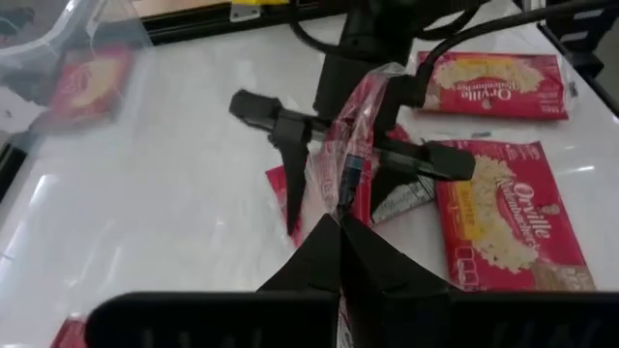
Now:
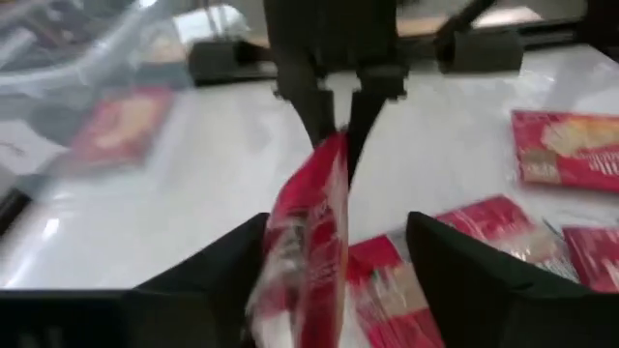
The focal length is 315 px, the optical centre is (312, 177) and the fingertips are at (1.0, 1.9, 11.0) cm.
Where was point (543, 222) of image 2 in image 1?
[419, 139]
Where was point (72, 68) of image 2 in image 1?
[39, 40]
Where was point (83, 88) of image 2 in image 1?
[53, 56]
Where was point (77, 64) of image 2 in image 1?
[45, 36]
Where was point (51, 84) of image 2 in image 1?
[26, 56]
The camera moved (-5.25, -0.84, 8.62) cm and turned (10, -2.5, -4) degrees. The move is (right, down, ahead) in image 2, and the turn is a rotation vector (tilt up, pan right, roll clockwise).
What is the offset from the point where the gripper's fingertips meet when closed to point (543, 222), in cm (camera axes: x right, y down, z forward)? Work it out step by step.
Same point in image 1: (419, 139)
Lens distortion: small
With the camera's turn undone = (419, 139) rotated by (-10, 2.5, 4) degrees = (435, 202)
Parallax in x = 435 - 543 = -108 px
Pixels from centre = 435 - 312 = 123 px
Depth = (focal length × move right - pixels from centre × move ahead) / parallax = (315 × (-5.25) - 123 × 8.62) / (-108) = (-1653.75 - 1060.26) / (-108) = -2714.01 / (-108) = 25.1 cm
Right of the camera ≈ 18.7 cm
Down from the camera ≈ 3.7 cm
Offset = (right, down, depth) - fingertips = (18.7, 3.7, 25.1) - (1.0, 1.9, 11.0) = (17.7, 1.8, 14.1) cm
Would closing now pinch that exact spot? no
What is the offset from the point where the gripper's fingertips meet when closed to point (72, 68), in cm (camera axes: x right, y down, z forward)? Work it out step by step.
Same point in image 1: (39, 40)
Lens distortion: small
With the camera's turn undone = (39, 40) rotated by (-10, 2.5, 4) degrees = (85, 89)
Parallax in y = 89 - 68 = 21 px
Pixels from centre = 89 - 177 = -88 px
Depth = (focal length × move down - pixels from centre × move ahead) / parallax = (315 × (-0.84) - (-88) × 8.62) / 21 = (-264.6 - (-758.56)) / 21 = 493.96 / 21 = 23.5 cm
Right of the camera ≈ -18.2 cm
Down from the camera ≈ -8.3 cm
Offset = (right, down, depth) - fingertips = (-18.2, -8.3, 23.5) - (1.0, 1.9, 11.0) = (-19.2, -10.2, 12.5) cm
Would closing now pinch that exact spot? no
